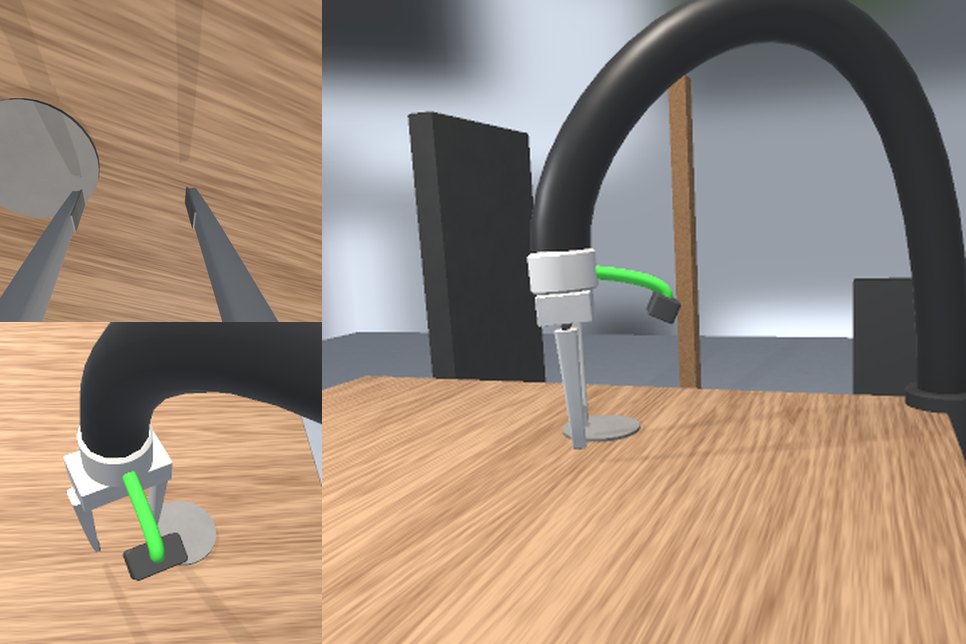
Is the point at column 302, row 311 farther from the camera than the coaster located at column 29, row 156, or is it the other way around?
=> the point at column 302, row 311
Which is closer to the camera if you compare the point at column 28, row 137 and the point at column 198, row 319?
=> the point at column 28, row 137
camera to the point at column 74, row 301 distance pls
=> 21.7 centimeters
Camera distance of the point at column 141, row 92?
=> 13.3 centimeters
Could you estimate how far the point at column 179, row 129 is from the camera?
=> 14.6 centimeters
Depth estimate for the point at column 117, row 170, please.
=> 15.5 centimeters
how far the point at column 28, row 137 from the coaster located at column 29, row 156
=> 1.4 centimeters
